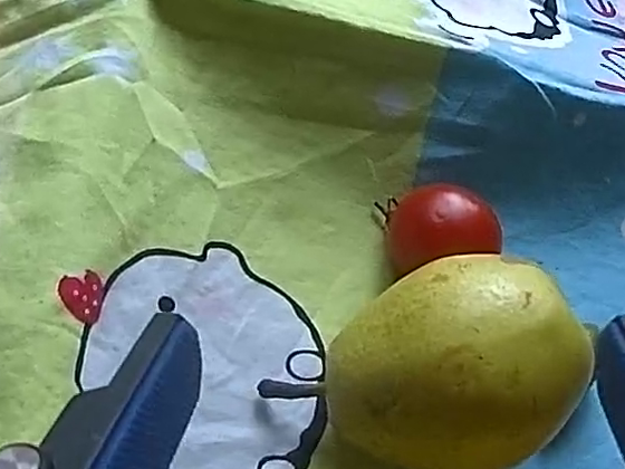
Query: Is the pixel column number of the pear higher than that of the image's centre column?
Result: yes
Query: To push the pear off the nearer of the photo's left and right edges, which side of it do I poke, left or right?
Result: left
